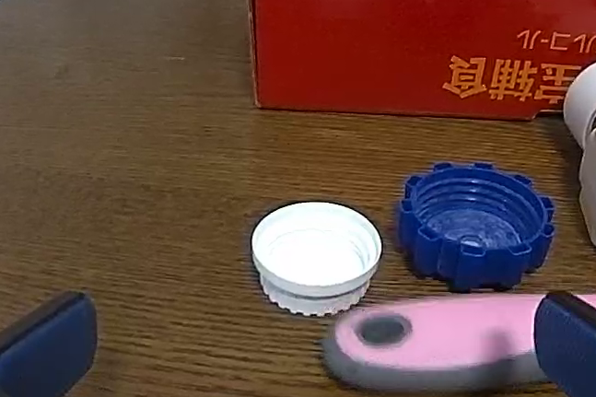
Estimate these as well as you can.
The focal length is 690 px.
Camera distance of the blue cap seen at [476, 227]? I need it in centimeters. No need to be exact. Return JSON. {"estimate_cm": 23}
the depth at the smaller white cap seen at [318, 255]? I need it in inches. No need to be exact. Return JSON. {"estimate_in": 8}
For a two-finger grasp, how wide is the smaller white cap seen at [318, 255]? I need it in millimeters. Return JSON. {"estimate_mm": 40}
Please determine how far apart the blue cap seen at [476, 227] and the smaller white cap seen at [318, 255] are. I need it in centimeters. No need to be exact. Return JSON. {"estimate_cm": 6}
